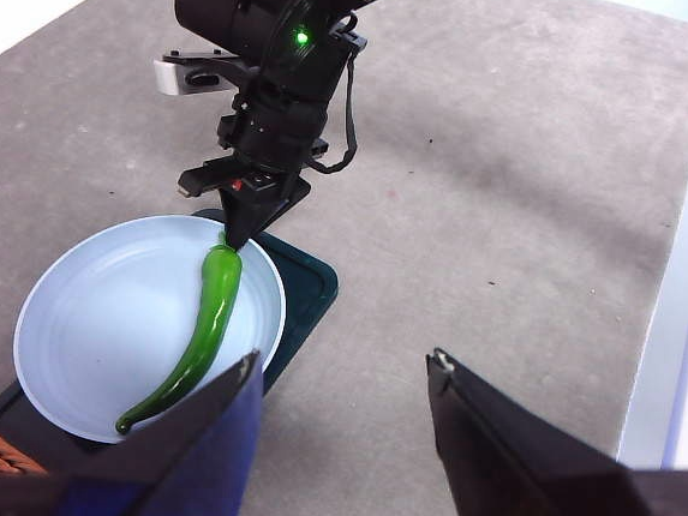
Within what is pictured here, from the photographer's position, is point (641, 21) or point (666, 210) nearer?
point (666, 210)

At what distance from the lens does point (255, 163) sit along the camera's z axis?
0.386 metres

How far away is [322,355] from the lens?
43.0 centimetres

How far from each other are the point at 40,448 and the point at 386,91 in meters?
0.478

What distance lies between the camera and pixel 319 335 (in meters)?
0.440

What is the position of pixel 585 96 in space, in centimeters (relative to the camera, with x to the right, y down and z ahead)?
(27.0, -18.1, 61.4)

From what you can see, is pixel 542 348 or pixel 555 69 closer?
pixel 542 348

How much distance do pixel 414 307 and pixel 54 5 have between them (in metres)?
0.610

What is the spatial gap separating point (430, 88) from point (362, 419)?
39.5cm

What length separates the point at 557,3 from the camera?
72.5 centimetres

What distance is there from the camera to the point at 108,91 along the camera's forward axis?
622mm

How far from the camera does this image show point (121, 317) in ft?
1.410

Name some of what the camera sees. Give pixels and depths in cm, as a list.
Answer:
- plate (111, 318): 42.8 cm
- pepper (202, 337): 40.8 cm

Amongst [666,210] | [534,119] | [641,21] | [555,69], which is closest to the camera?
[666,210]

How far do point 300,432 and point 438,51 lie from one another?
48.7 cm

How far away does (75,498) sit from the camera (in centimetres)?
5.7

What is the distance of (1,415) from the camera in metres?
0.400

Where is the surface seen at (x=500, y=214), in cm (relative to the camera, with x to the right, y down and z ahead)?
(14.8, -4.1, 51.5)
